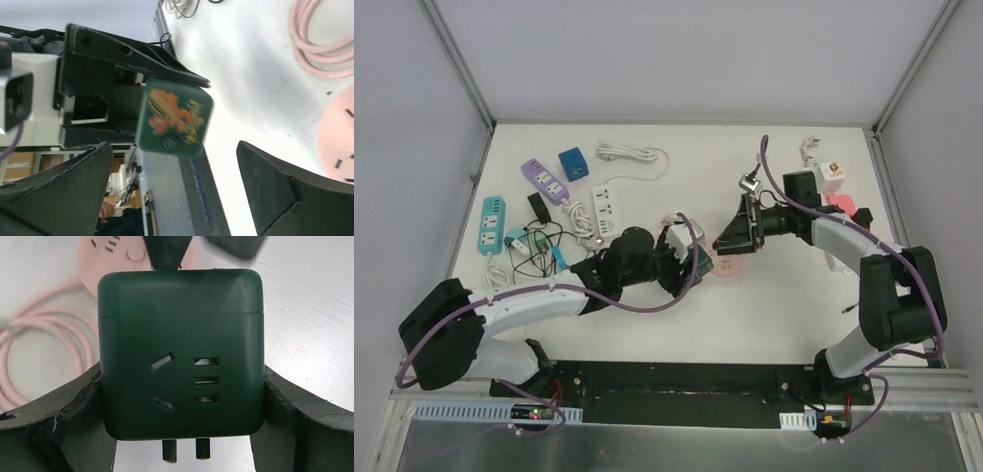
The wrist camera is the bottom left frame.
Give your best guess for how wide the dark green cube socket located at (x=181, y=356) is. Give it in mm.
55

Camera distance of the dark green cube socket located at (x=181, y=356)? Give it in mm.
98

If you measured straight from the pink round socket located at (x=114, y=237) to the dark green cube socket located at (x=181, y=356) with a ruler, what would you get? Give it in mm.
215

